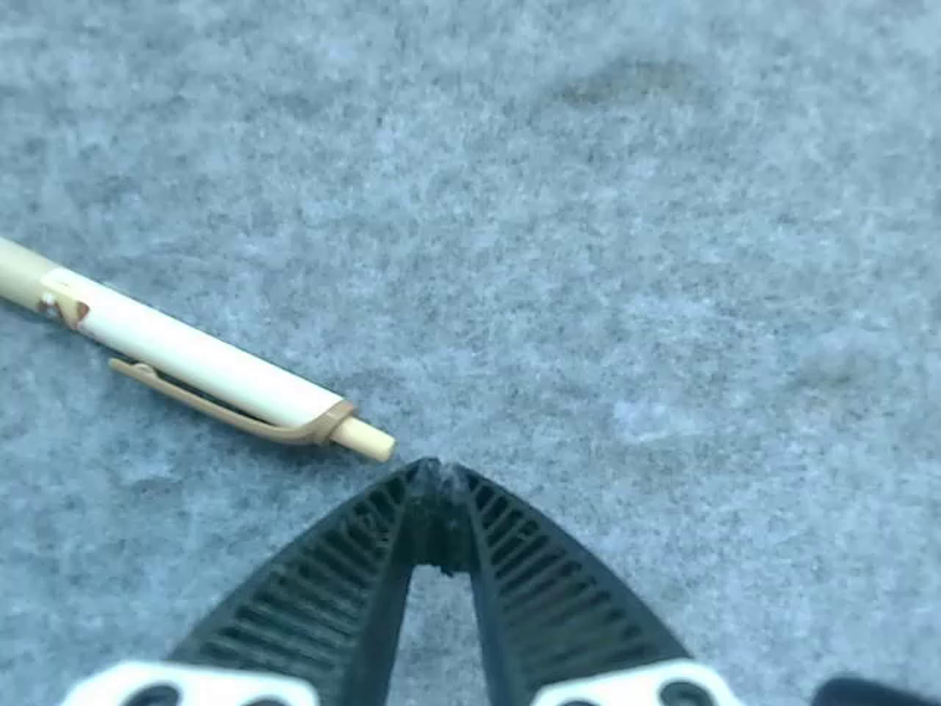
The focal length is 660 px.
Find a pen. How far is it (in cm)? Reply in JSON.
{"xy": [208, 369], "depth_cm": 13.1}
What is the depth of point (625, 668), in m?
0.081
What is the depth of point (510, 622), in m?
0.088
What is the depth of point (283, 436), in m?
0.129
